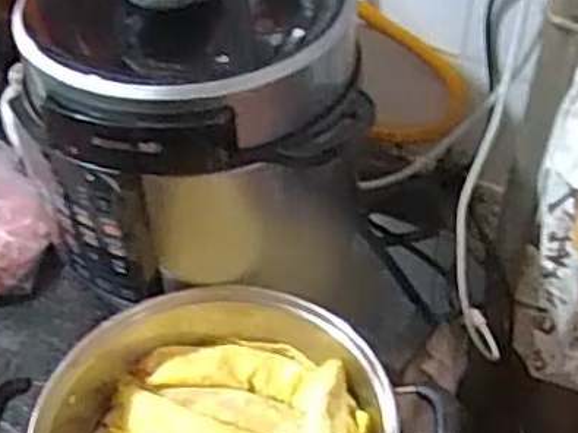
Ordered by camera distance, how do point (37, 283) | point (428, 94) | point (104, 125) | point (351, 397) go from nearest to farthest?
point (104, 125) < point (351, 397) < point (37, 283) < point (428, 94)

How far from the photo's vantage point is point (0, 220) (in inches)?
30.59

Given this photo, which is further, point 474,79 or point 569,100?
point 474,79

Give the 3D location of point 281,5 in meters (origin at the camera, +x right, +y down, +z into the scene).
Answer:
(-0.007, -0.194, 0.782)

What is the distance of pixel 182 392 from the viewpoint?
26.18 inches

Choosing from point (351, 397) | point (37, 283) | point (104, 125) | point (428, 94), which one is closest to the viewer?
point (104, 125)

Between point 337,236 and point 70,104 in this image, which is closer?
point 70,104

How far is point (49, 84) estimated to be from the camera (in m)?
0.587

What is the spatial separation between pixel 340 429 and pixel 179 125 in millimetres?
252

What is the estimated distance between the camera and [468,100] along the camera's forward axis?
84.7 cm

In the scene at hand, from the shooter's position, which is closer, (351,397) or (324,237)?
(351,397)

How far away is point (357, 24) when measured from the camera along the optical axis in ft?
2.679

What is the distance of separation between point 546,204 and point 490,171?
0.158 metres

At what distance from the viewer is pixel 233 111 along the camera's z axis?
563 mm

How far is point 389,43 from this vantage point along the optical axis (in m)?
0.828

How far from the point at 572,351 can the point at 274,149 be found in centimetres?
36.5

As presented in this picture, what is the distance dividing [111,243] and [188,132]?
0.128 meters

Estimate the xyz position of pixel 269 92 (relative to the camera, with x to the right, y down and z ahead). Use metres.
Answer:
(-0.013, -0.084, 0.577)

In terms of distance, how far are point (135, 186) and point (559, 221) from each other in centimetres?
34.8

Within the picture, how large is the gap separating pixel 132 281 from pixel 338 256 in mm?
245

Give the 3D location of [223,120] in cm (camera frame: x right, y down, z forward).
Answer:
(-4.3, -6.3, 55.5)

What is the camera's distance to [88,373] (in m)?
0.679

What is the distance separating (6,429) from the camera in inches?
27.06
